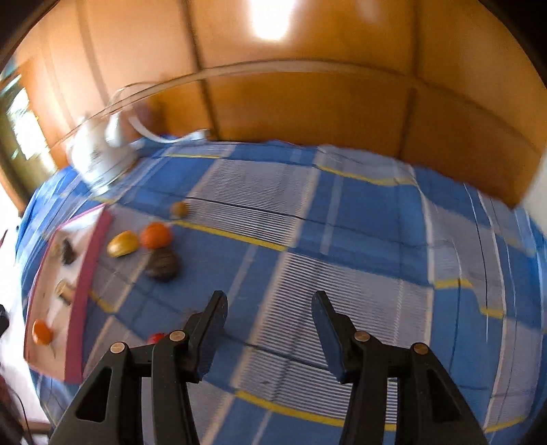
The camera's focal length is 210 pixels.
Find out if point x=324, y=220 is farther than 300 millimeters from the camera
no
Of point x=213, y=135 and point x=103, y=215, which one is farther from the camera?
point x=213, y=135
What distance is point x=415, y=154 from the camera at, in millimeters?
approximately 301 millimeters
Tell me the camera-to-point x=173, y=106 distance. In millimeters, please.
approximately 382 millimeters
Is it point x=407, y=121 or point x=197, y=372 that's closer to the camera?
point x=197, y=372
